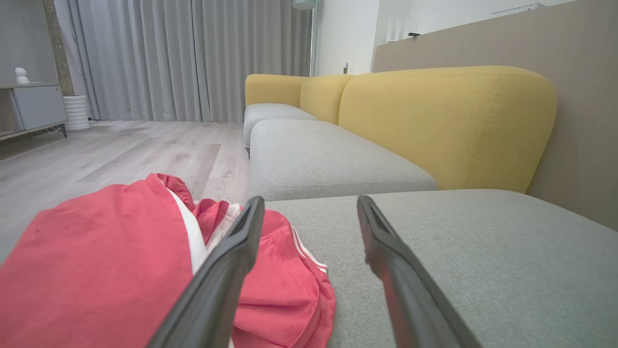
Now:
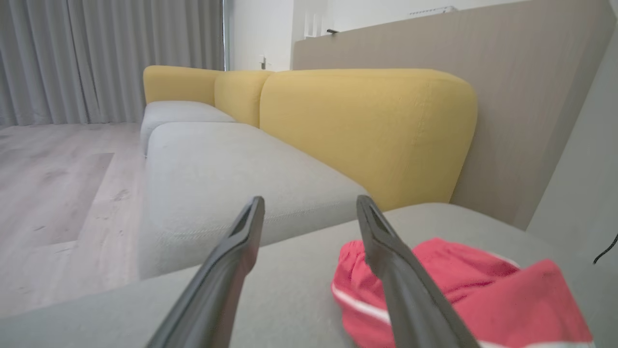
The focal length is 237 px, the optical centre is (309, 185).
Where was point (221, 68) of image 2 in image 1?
[307, 75]
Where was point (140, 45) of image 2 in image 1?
[243, 58]
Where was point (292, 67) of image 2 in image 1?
[373, 70]
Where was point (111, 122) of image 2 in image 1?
[217, 121]
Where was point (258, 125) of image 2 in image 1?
[336, 123]
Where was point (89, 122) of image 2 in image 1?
[201, 120]
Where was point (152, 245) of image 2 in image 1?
[264, 191]
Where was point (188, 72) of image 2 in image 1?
[279, 78]
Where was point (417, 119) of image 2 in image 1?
[485, 111]
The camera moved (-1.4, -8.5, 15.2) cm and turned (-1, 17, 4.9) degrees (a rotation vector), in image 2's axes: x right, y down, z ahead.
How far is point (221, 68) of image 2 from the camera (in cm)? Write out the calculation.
In image 1: (307, 75)
Lens distortion: small
Without the rotation = (307, 75) rotated by (1, -17, -4.9) degrees = (224, 67)
Disparity in x = 224 - 221 = 3 px, too small to triangulate
Depth by eye: about 309.9 cm
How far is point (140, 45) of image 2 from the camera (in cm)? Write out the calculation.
In image 1: (243, 58)
Lens distortion: too large to triangulate
Depth by eye: about 257.1 cm
